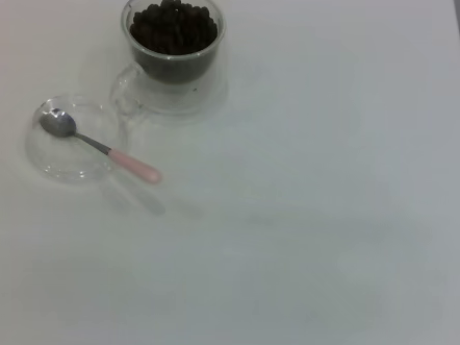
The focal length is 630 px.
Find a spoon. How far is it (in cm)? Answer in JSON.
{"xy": [57, 121], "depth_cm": 55.5}
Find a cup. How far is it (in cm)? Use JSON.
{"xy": [161, 83], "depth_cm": 59.1}
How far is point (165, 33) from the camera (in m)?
0.54
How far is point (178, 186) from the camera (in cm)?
54.1
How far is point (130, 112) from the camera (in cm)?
57.4
